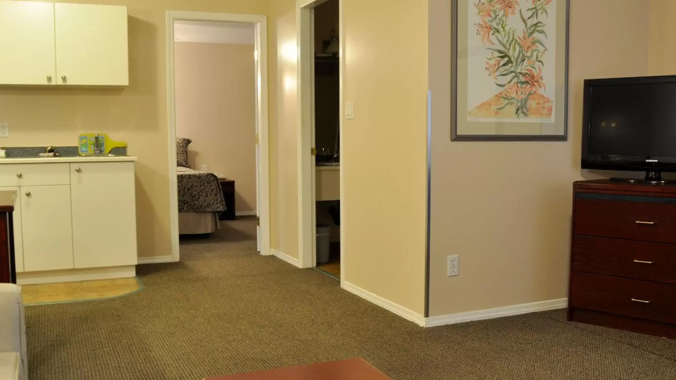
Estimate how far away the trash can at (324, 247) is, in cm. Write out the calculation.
Edges: (323, 226), (323, 263)
Actual size ≈ 31.3 cm
Apparent size = 263 - 226 = 37 px
Focal length ≈ 610 px
Depth = focal length · actual size / apparent size = 610 · 31.3 / 37 = 516.0 cm
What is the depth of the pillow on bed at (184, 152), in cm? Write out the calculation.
Edges: (184, 137), (181, 166)
Actual size ≈ 38.2 cm
Apparent size = √((184 - 181)² + (166 - 137)²) = 29 px
Depth = focal length · actual size / apparent size = 610 · 38.2 / 29 = 803.5 cm
